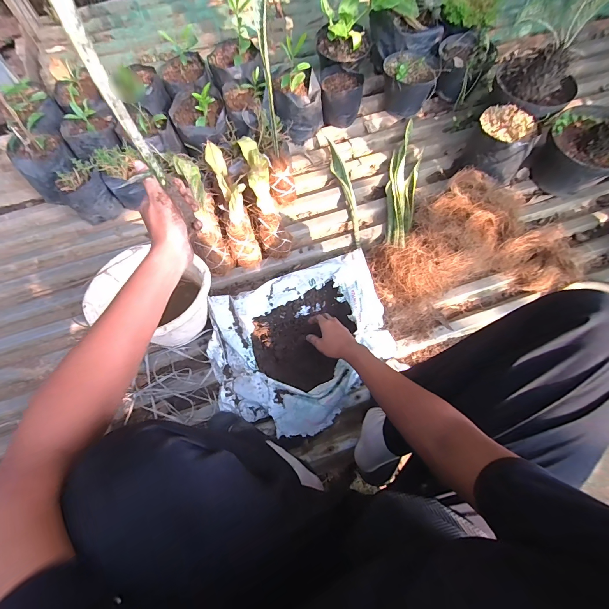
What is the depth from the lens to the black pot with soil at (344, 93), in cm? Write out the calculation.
Opposite edges: (341, 66), (341, 128)
Actual span parallel to the image plane ≈ 19.8 cm
Span in the image = 128 - 66 = 62 px
Focal length ≈ 310 px
Distance = focal length · actual span / span in the image = 310 · 19.8 / 62 = 99.0 cm
